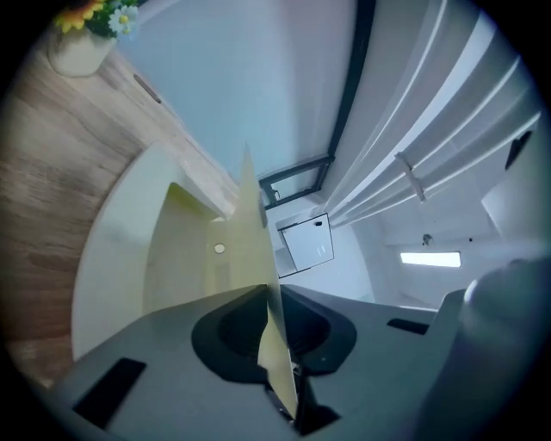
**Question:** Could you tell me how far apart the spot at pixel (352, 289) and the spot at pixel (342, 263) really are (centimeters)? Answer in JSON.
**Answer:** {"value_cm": 82.8}

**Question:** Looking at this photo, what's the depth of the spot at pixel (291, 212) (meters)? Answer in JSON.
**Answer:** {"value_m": 2.318}

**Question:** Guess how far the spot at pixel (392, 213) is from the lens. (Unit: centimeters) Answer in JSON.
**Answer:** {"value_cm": 238.7}

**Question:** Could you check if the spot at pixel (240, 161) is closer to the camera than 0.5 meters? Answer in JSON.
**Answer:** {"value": false}

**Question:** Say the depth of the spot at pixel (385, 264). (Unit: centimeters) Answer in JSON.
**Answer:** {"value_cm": 285.8}

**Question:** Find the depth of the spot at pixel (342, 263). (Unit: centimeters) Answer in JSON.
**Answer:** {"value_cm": 306.1}

